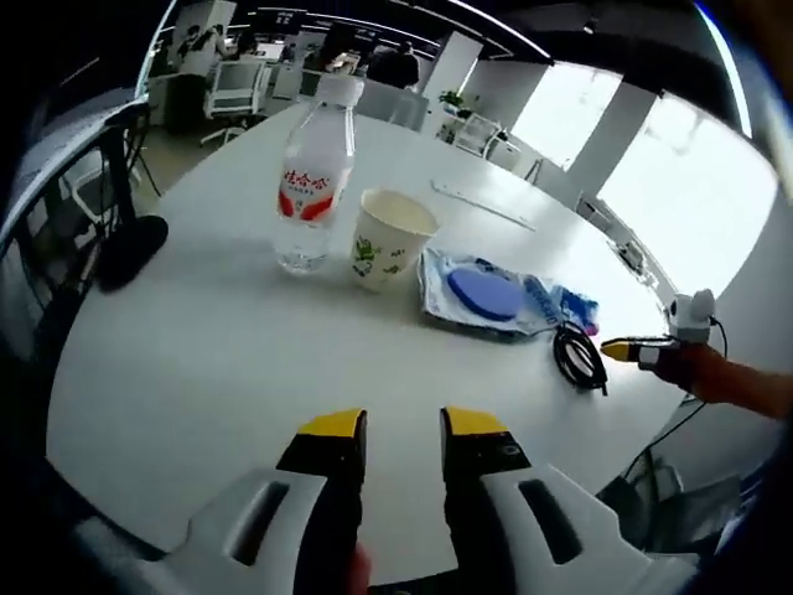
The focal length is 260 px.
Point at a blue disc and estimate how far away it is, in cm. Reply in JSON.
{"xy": [482, 291], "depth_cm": 30.2}
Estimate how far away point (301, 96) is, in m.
1.694
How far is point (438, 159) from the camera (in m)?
0.689
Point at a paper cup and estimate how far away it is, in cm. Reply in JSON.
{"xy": [387, 238], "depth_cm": 20.6}
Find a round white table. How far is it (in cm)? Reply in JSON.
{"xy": [224, 360], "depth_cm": 15.5}
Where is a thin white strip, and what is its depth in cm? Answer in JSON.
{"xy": [482, 203], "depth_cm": 55.3}
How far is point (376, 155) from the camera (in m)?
0.529
